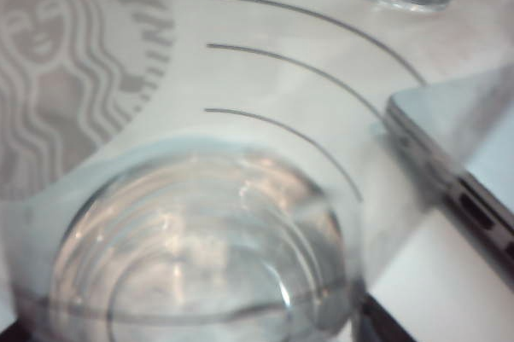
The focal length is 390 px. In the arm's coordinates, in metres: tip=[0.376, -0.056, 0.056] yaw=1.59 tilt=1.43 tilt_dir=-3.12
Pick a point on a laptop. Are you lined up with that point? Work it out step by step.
Laptop: pixel (452, 128)
Going straight down, the gripper lands: below the image
Error right in the image ≈ 0.091 m
Error up in the image ≈ 0.078 m
Image right, in the arm's axes = (cos(yaw), sin(yaw)) = (cos(1.59), sin(1.59)) = (-0.019, 1.000)
Image up, in the arm's axes = (-sin(yaw), cos(yaw)) = (-1.000, -0.019)
Move = error right × image right + error up × image up = 0.091 × (-0.019, 1.000) + 0.078 × (-1.000, -0.019) = (-0.080, 0.090) m
New position = tip + move = (0.376, -0.056) + (-0.080, 0.090) = (0.296, 0.034) m
Distance to move = √((-0.080)² + 0.090²) = 0.120 m
Lined up (within 0.02 m)? 0.120 ≥ 0.02, so no
